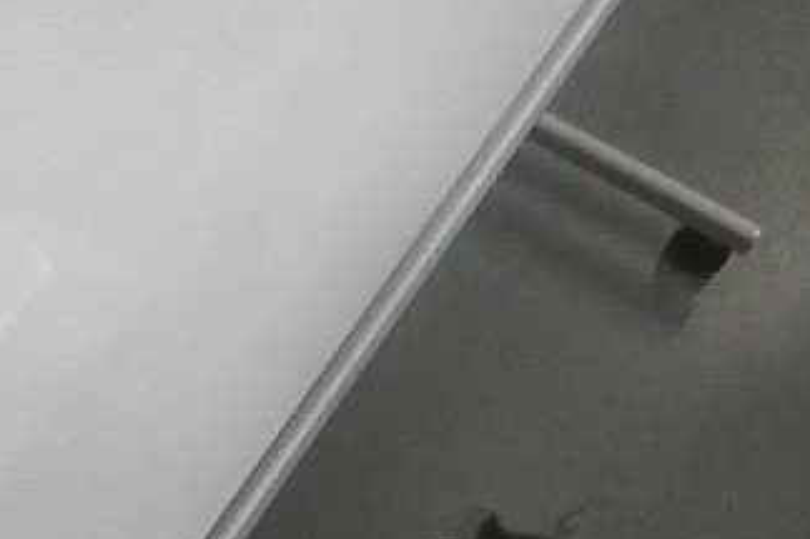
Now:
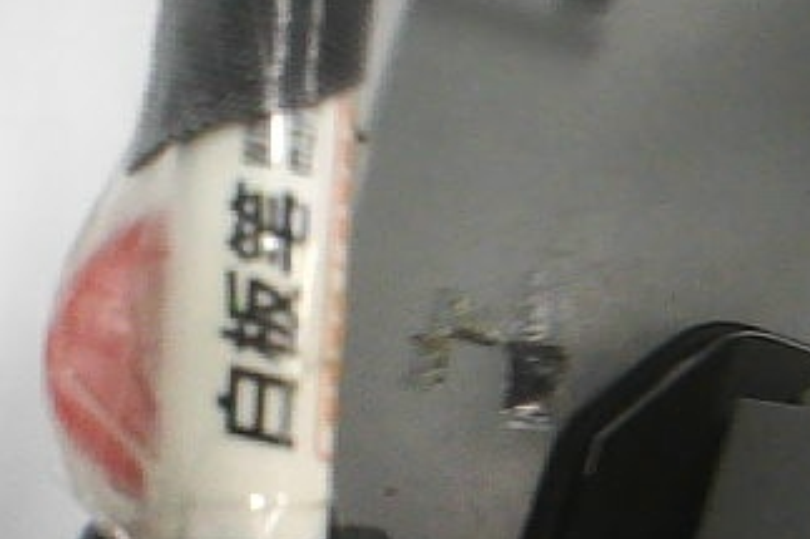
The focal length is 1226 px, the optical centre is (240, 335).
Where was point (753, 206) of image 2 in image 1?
[802, 509]
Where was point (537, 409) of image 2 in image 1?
out of view
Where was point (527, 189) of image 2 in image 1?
[585, 432]
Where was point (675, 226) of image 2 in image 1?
[722, 507]
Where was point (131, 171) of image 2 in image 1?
moved
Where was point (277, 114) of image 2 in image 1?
out of view
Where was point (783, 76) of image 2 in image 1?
out of view
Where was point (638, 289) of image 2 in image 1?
out of view
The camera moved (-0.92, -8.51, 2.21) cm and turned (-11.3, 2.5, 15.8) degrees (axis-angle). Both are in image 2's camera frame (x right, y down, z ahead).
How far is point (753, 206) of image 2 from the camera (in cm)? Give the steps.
Match in image 1: (802, 509)
Lens distortion: small
Without the rotation = (802, 509) rotated by (11.3, -2.5, -15.8) degrees = (734, 118)
Disparity in y = 118 − 206 = -88 px
Pixels from centre = 118 − 335 = -217 px
Depth = (focal length × move down − pixels from centre × move ahead) ÷ disparity = (1226 × (-8.51) − (-217) × 2.21) ÷ (-88) = (-10433.26 − (-479.57)) ÷ (-88) = -9953.69 ÷ (-88) = 113.1 cm
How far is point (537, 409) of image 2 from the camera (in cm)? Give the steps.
Match in image 1: out of view, so can't triangulate
Estimated depth ≈ 109.9 cm
